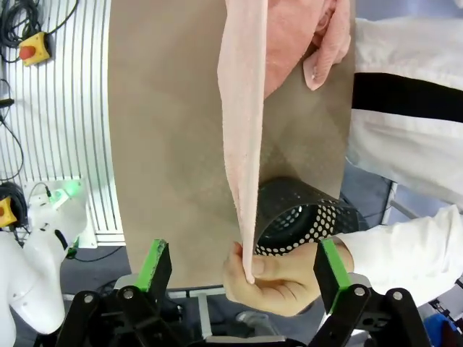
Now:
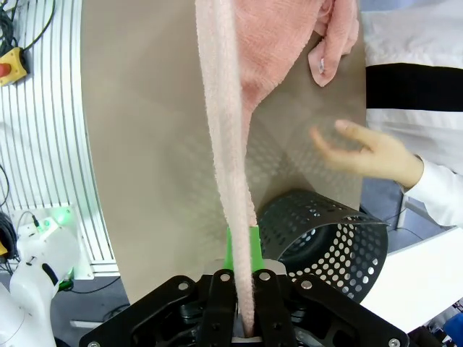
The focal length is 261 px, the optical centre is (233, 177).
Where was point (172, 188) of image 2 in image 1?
[178, 167]
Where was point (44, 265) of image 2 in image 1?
[56, 231]
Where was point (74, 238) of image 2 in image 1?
[82, 208]
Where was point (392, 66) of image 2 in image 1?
[377, 75]
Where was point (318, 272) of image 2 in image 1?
[299, 250]
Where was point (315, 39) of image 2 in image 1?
[311, 50]
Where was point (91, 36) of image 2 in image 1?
[116, 31]
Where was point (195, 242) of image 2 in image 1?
[194, 216]
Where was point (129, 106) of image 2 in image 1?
[146, 95]
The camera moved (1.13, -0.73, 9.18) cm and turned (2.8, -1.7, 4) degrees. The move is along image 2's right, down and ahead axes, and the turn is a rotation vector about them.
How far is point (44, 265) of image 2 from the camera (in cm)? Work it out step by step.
In image 1: (56, 231)
Lens distortion: too large to triangulate
Depth by eye ≈ 46.6 cm
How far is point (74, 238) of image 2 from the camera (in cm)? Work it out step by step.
In image 1: (82, 208)
Lens distortion: too large to triangulate
Depth by eye ≈ 62.2 cm
